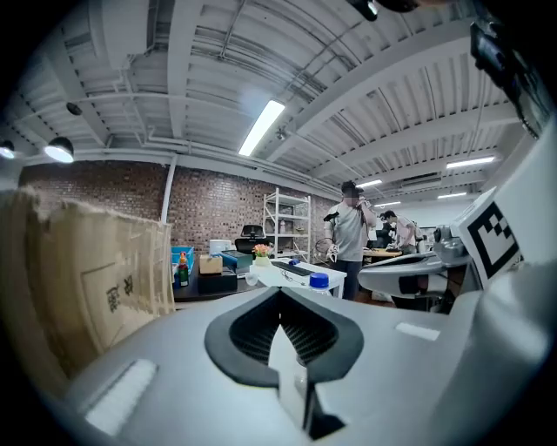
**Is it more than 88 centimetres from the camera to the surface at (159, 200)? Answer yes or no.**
yes

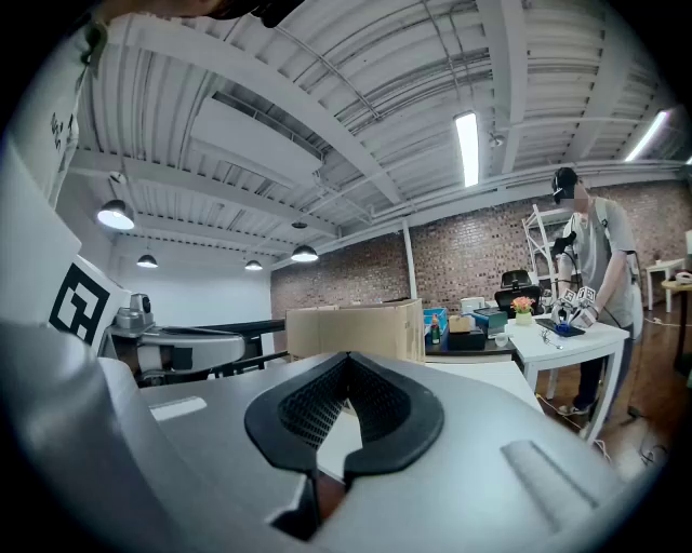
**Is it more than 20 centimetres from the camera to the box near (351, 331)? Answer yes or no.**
yes

